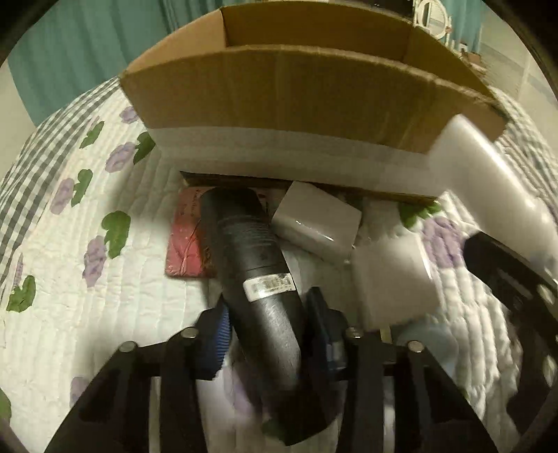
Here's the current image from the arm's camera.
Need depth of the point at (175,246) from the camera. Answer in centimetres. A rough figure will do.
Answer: 13 cm
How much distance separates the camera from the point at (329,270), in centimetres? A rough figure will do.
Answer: 13 cm
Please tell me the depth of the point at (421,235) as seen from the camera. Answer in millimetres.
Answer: 126 mm
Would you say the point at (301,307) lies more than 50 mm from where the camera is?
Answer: yes
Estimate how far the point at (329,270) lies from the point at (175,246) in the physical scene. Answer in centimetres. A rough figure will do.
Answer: 10 cm
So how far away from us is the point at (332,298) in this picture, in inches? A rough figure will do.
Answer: 5 in
